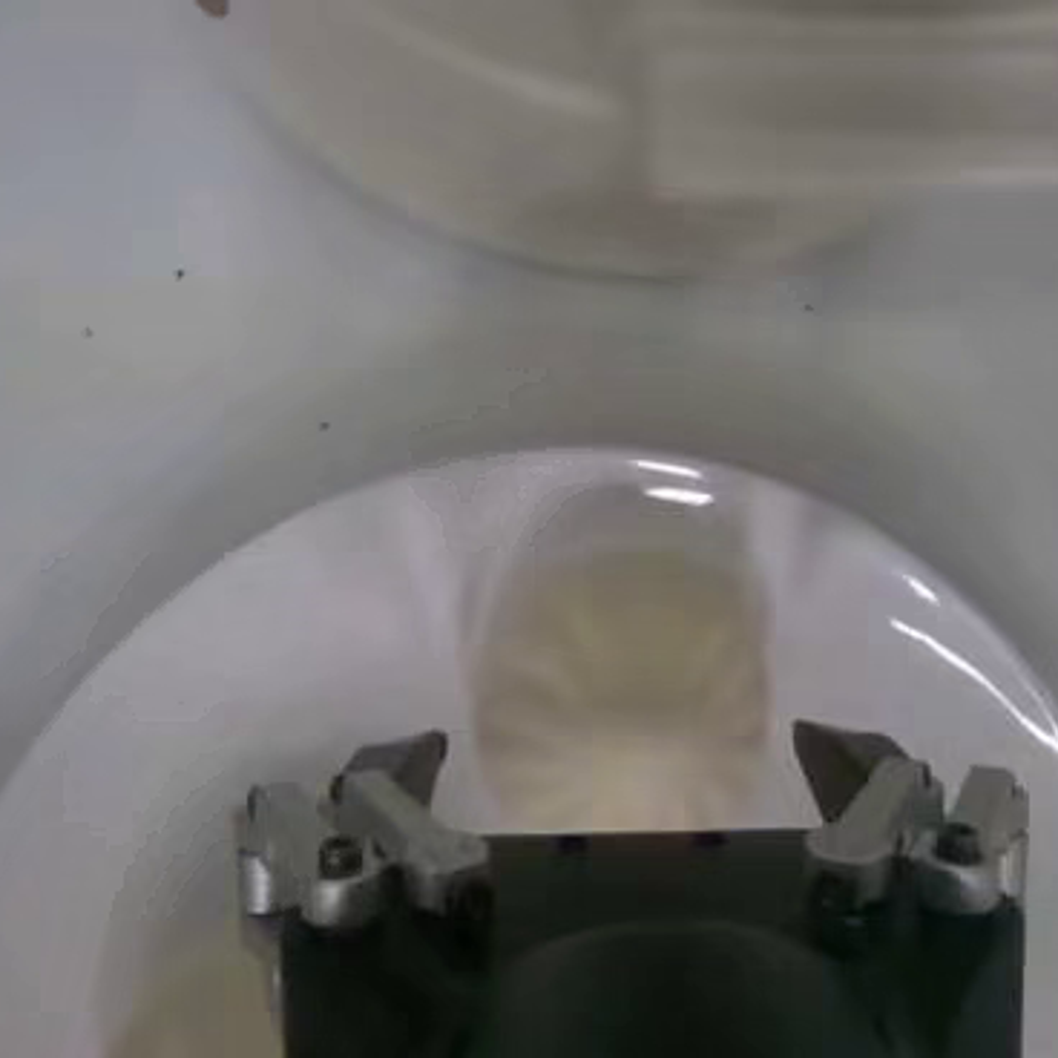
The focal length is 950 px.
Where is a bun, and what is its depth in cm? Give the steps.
Location: (622, 677)
Endpoints: (475, 691), (766, 691)
Size in pixels = 766 - 475 = 291 px
Physical size ≈ 8.3 cm
Distance = focal length * physical size / size in pixels = 950 * 8.3 / 291 = 27.1 cm
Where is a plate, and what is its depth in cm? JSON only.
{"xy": [194, 748], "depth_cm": 24.3}
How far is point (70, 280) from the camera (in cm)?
27.2
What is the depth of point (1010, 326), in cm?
32.0
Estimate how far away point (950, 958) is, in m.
0.14
